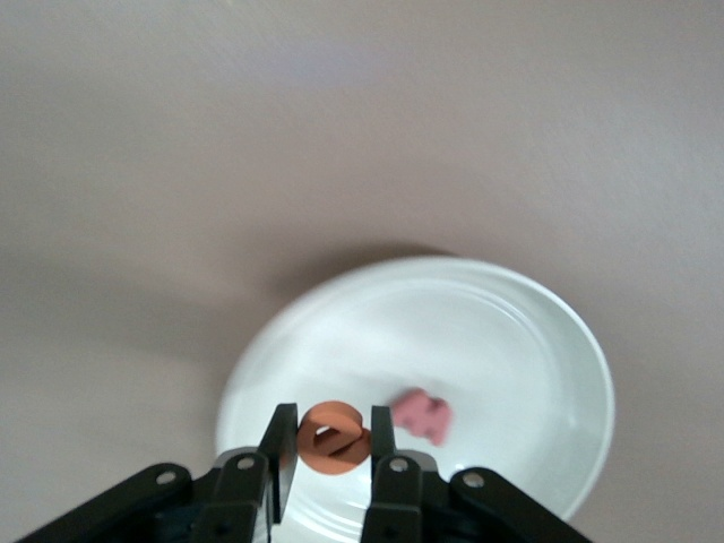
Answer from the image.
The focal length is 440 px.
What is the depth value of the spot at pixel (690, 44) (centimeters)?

19.8 cm.

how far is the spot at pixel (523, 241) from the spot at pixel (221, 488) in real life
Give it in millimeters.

174 mm.

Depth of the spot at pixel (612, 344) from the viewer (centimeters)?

24.2 cm.

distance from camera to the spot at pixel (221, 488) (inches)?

4.3 in.

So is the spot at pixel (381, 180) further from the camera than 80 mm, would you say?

Yes.

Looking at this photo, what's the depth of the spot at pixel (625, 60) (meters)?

0.197 m.

